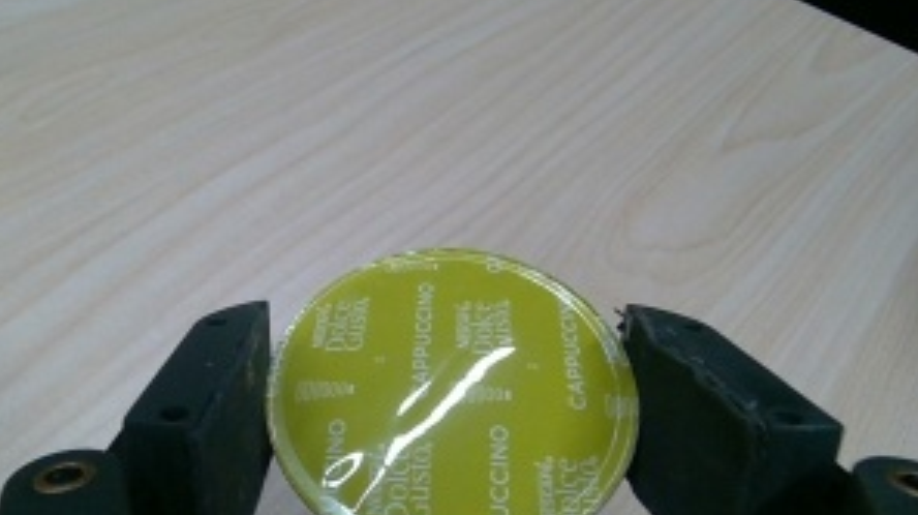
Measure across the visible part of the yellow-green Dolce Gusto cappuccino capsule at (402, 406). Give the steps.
Real size ≈ 4.5 cm
Endpoints: (268, 406), (637, 406)
Size in pixels = 637 − 268 = 369 px
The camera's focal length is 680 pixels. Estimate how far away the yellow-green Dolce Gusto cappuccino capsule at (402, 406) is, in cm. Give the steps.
Distance from the camera = focal length × real size ÷ size in pixels = 680 × 4.5 ÷ 369 = 8.3 cm
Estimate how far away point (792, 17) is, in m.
0.320
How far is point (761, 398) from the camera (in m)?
0.071
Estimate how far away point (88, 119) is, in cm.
22.2
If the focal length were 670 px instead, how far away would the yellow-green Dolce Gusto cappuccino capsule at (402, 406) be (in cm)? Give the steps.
Distance from the camera = focal length × real size ÷ size in pixels = 670 × 4.5 ÷ 369 = 8.2 cm
